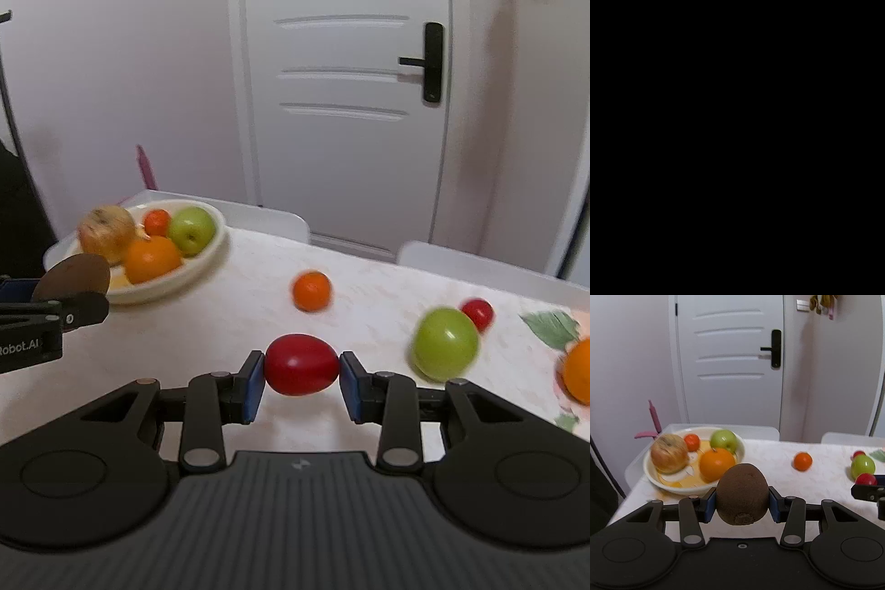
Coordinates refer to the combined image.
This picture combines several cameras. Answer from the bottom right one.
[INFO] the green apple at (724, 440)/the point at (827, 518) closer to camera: the point at (827, 518)
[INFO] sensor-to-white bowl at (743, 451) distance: 31.8 cm
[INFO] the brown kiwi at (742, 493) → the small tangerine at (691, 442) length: 25.0 cm
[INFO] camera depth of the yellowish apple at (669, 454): 26.7 cm
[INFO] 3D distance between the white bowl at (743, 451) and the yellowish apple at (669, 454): 13.4 cm
